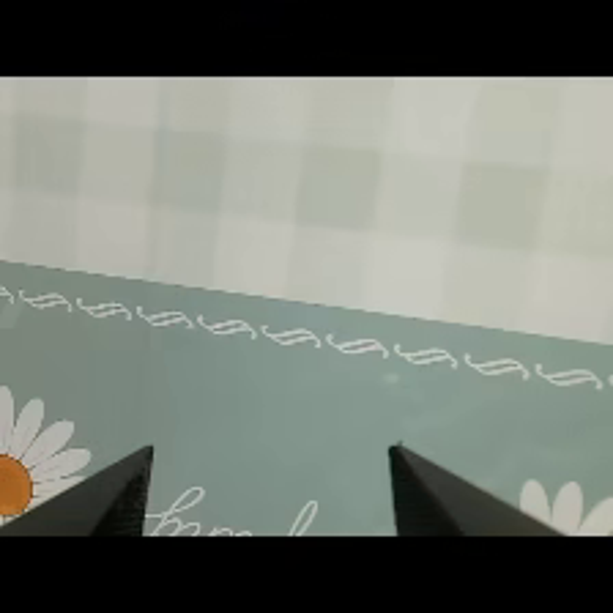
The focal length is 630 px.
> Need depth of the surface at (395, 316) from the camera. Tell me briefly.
Estimated at 322 millimeters.
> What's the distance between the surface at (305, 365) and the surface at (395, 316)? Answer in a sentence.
They're about 54 millimeters apart.
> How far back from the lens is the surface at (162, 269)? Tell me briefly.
Looks like 340 millimeters.
